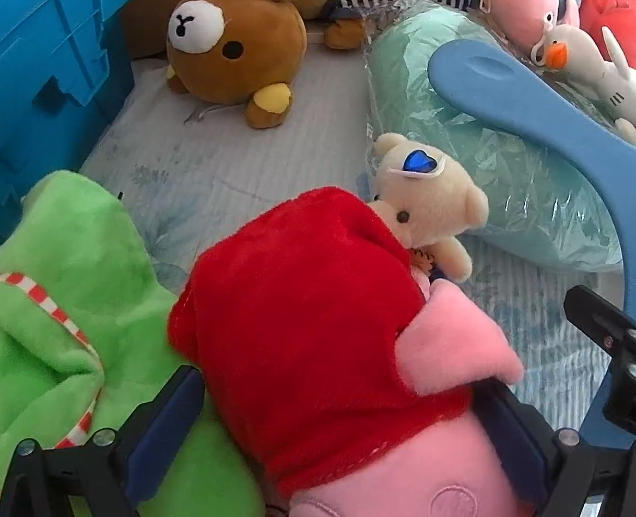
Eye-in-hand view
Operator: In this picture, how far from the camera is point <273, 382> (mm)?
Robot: I'd estimate 83 millimetres.
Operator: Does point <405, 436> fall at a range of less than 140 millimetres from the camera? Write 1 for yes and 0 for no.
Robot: 1
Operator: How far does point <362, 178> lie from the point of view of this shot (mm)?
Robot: Depth: 226 millimetres.
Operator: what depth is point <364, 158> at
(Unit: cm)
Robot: Approximately 23 centimetres.
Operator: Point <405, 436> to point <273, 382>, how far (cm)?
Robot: Roughly 4 centimetres in a straight line.
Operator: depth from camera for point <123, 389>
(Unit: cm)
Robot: 9 centimetres, roughly.
